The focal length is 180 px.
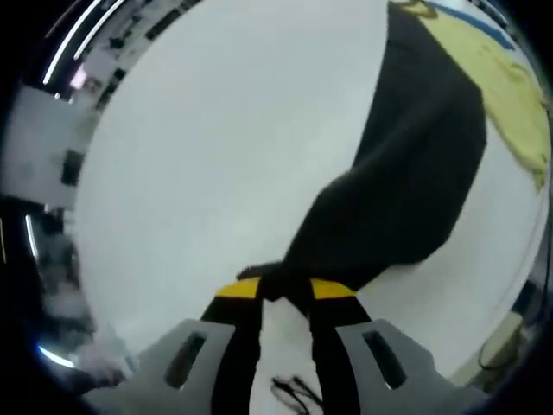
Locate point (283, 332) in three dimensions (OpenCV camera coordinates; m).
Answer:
(0.000, 0.107, 0.126)

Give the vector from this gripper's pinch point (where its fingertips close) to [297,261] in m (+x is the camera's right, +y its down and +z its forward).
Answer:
(0.013, -0.009, 0.002)

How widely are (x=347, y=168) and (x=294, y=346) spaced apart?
15.1cm

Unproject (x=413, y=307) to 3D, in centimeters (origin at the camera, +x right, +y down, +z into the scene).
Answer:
(9.9, 7.9, 9.7)

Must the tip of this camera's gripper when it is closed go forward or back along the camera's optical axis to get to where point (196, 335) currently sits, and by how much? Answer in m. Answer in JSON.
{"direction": "back", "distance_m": 0.072}

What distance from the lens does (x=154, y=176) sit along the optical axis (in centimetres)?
19.3

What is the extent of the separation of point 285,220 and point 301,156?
0.165ft

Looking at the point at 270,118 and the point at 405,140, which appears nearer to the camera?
the point at 405,140

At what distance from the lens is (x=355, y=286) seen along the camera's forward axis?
115 millimetres

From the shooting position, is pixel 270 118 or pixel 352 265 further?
pixel 270 118

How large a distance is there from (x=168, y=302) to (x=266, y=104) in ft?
0.81

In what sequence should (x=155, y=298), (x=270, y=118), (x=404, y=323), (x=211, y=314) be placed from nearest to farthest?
(x=211, y=314) → (x=404, y=323) → (x=270, y=118) → (x=155, y=298)

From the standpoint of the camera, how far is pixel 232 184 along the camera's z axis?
0.15m

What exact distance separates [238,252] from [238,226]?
0.02 m

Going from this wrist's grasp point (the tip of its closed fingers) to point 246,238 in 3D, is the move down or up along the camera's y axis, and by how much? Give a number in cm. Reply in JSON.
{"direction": "up", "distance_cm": 2.3}

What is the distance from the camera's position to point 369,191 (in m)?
0.12

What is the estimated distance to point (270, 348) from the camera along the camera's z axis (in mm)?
127

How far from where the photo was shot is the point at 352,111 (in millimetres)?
128

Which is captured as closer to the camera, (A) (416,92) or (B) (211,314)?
(B) (211,314)

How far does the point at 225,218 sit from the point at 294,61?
0.559 ft

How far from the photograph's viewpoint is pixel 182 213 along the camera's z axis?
0.554 feet

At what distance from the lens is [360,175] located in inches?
4.65

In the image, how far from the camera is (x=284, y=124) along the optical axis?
0.14 meters

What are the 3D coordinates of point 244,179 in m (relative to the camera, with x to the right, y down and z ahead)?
(-0.033, -0.020, 0.150)

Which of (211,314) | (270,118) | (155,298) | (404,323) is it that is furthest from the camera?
(155,298)

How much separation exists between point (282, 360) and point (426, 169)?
0.20m

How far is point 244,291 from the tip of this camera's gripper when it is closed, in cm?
3.9
